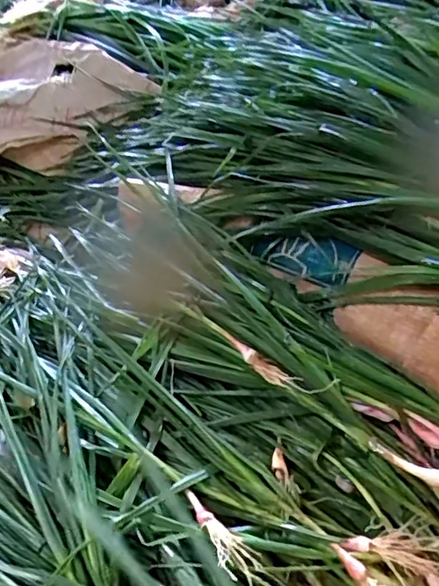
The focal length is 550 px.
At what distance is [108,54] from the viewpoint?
3.028 ft

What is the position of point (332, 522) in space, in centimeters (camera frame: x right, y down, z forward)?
(9.5, 19.3, 45.8)

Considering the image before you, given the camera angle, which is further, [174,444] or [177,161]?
[177,161]

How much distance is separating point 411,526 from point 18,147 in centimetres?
84.6

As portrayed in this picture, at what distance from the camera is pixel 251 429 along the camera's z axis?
19.76 inches

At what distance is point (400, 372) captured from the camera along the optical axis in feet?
1.583

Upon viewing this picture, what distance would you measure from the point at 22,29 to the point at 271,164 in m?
0.741

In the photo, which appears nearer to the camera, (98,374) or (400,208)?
(400,208)

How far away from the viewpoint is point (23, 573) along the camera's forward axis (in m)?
0.457

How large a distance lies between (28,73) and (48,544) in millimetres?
856

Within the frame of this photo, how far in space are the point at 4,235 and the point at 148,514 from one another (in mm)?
592

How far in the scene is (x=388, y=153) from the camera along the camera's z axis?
1.805 ft

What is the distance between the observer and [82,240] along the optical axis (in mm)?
768

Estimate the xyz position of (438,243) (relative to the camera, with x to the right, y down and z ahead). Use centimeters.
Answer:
(20.2, -4.6, 50.3)

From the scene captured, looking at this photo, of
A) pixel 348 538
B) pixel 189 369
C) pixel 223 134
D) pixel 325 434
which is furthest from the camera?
pixel 223 134

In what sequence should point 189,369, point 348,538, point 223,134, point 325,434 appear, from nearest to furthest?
point 348,538
point 325,434
point 189,369
point 223,134

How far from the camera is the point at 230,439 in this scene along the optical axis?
1.649 ft

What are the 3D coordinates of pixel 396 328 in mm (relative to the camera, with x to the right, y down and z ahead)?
(163, 33, 503)

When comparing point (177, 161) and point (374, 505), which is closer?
point (374, 505)

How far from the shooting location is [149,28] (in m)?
0.893

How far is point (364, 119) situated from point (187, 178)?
0.703 ft

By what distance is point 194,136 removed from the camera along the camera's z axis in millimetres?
656

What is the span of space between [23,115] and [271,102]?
1.877 feet
